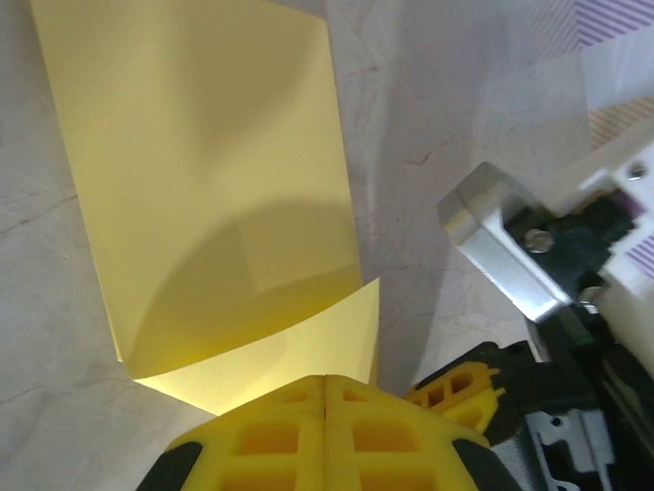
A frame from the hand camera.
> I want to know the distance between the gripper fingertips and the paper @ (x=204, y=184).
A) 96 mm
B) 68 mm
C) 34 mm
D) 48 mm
B
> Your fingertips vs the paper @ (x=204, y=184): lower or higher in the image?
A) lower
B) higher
A
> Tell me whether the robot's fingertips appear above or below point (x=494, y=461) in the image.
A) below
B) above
B
